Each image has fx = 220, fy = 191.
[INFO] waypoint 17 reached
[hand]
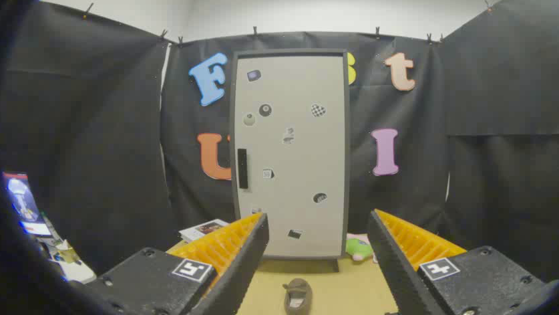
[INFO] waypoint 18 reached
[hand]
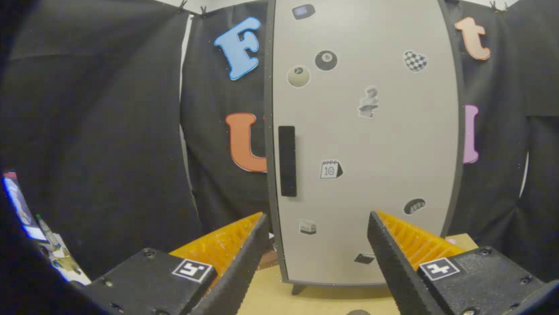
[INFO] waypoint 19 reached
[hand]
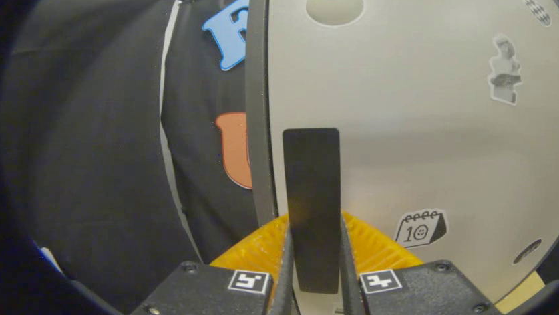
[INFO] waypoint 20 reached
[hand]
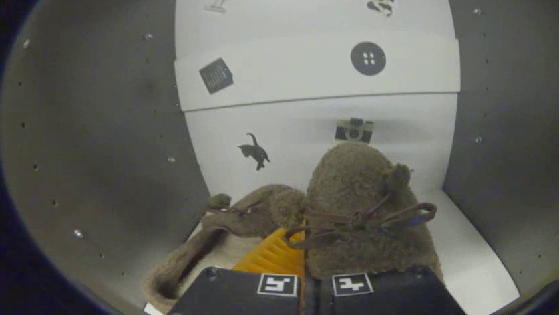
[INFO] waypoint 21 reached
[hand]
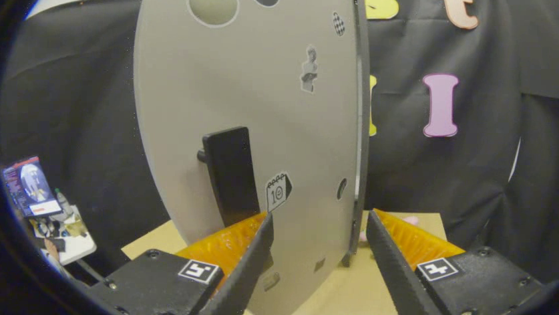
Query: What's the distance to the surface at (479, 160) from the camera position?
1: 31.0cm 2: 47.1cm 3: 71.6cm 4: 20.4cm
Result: 3: 71.6cm
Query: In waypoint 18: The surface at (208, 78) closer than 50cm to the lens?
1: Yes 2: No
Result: 2: No
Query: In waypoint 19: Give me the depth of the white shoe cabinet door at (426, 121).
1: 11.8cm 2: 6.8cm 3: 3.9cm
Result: 1: 11.8cm
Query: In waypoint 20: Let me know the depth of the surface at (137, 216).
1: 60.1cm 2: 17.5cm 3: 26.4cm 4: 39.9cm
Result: 2: 17.5cm
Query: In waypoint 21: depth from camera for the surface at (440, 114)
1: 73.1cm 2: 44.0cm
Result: 1: 73.1cm
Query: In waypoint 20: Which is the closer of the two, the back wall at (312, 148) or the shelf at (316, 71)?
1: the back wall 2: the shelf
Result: 2: the shelf
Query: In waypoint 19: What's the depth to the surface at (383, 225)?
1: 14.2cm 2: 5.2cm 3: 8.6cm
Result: 1: 14.2cm
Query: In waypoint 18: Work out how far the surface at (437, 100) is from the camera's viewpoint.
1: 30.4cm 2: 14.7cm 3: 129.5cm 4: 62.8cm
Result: 1: 30.4cm
